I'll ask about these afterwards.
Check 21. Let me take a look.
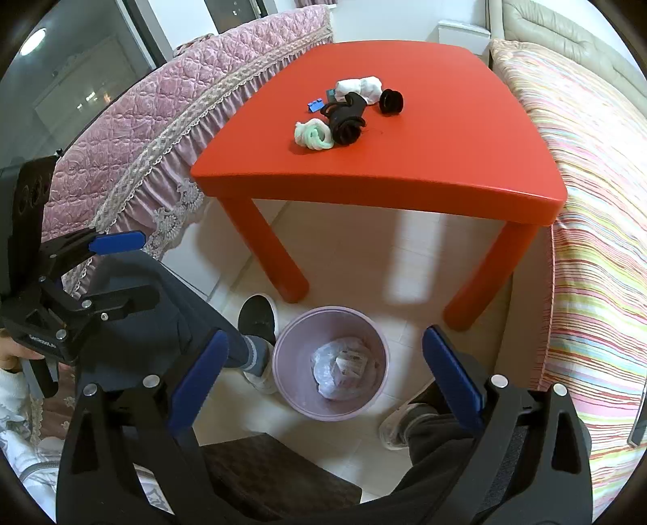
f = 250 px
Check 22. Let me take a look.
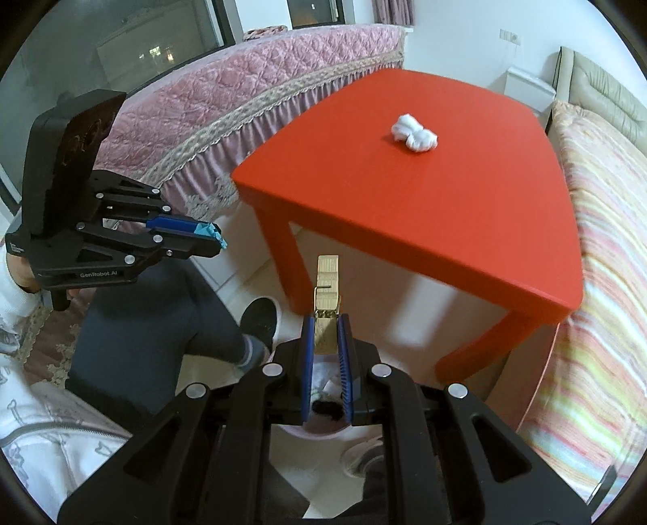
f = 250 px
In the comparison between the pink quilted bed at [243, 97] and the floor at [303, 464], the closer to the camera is the pink quilted bed.
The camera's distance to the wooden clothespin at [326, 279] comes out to 13.7 cm.
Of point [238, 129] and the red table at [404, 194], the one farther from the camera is point [238, 129].
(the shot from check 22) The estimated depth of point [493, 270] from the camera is 20.6 cm.
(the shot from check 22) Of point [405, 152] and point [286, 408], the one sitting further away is point [405, 152].
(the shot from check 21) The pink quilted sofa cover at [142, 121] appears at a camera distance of 30.3 cm.
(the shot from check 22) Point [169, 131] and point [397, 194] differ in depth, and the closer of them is point [397, 194].
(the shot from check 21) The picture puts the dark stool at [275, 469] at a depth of 35.6 cm.
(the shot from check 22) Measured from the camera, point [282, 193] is 30.5 cm away.
